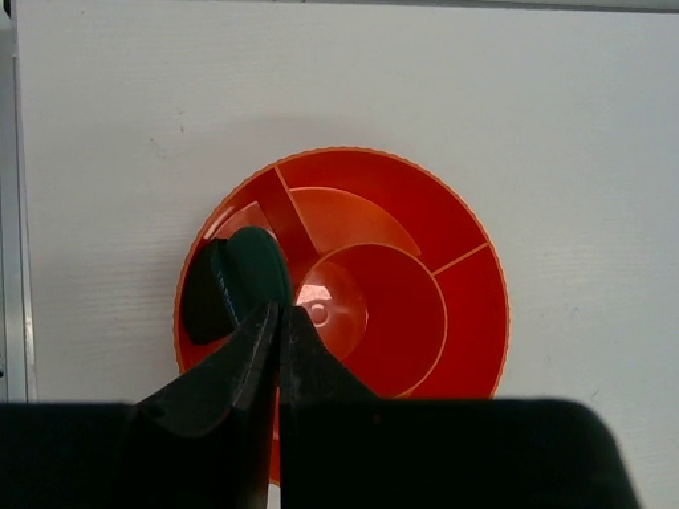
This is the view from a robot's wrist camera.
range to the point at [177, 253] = 295 millimeters
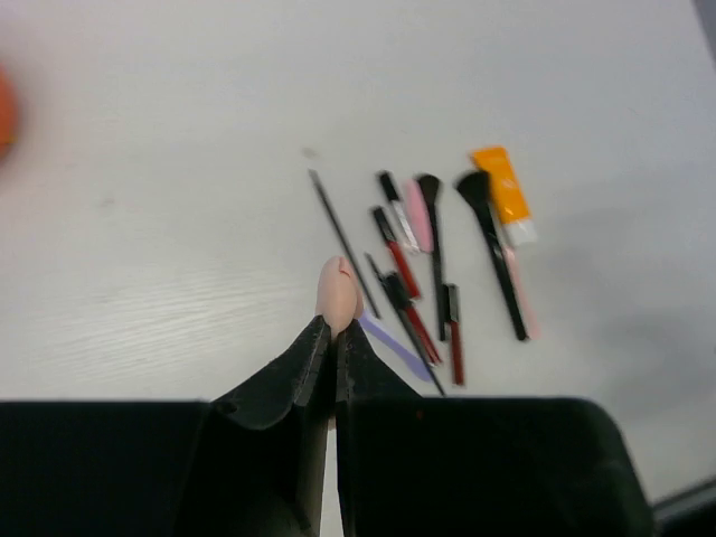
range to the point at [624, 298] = 513 millimeters
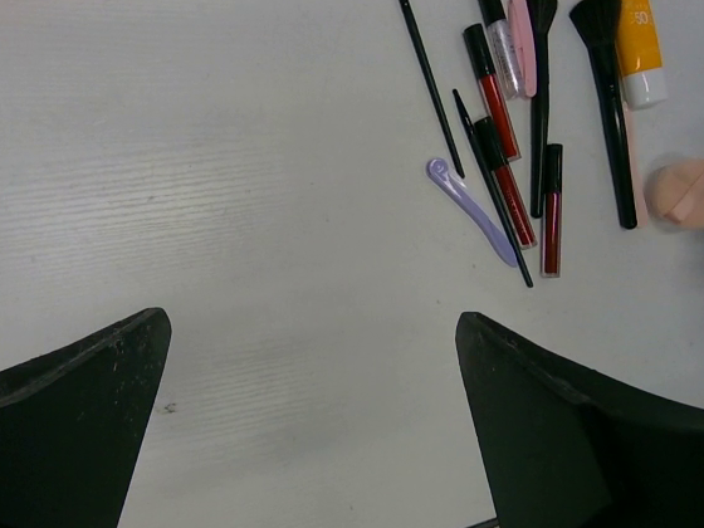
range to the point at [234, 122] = 309 millimeters
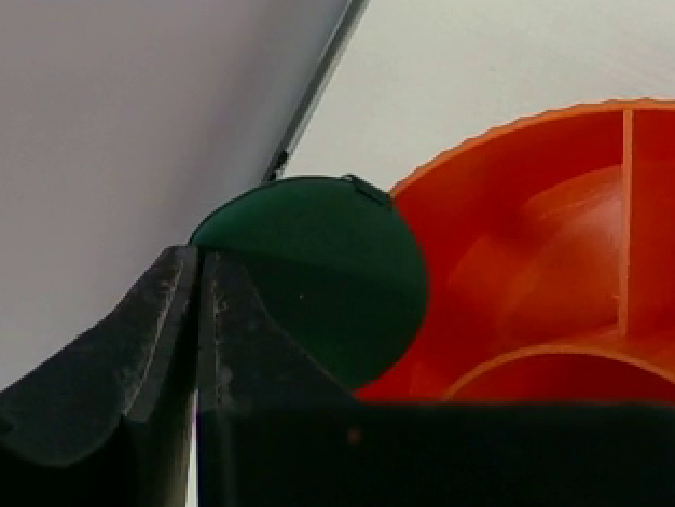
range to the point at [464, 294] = 203 millimeters
